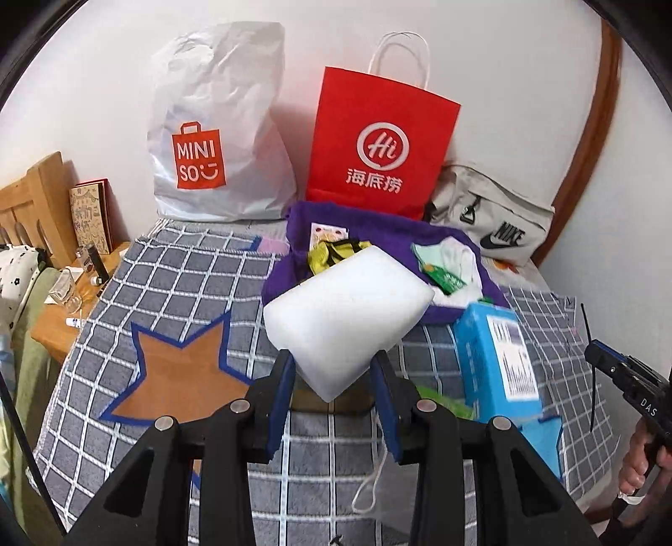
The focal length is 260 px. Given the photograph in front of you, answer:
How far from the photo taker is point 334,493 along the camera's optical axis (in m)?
0.176

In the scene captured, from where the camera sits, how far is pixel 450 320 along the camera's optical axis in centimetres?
32.4

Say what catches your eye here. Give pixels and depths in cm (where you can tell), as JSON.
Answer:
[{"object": "red paper bag", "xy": [378, 147], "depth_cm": 36.6}, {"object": "orange star", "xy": [176, 378], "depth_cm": 21.7}, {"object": "white plastic bag", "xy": [219, 138], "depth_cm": 26.7}, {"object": "white wall", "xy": [504, 63]}, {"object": "blue tissue pack", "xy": [500, 356], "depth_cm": 24.2}]

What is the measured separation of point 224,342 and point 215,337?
0.042 feet

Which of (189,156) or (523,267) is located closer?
(189,156)

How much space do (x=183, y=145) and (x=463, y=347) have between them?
18.29 inches

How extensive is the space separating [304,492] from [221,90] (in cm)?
44.2

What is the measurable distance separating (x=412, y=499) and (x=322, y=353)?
20.2 centimetres

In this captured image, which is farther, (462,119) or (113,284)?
(462,119)

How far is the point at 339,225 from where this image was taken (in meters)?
0.433

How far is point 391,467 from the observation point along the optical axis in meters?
0.200

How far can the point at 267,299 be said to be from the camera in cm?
28.3

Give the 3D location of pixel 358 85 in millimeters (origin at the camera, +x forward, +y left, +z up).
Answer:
(292, -39, 308)

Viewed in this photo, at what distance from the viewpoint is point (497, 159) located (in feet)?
1.543

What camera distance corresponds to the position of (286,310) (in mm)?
113

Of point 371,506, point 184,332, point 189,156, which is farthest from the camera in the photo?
point 189,156

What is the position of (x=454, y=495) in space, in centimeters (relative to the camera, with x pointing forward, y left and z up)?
(3.9, -2.7, -4.5)

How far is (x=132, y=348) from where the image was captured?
22.0cm
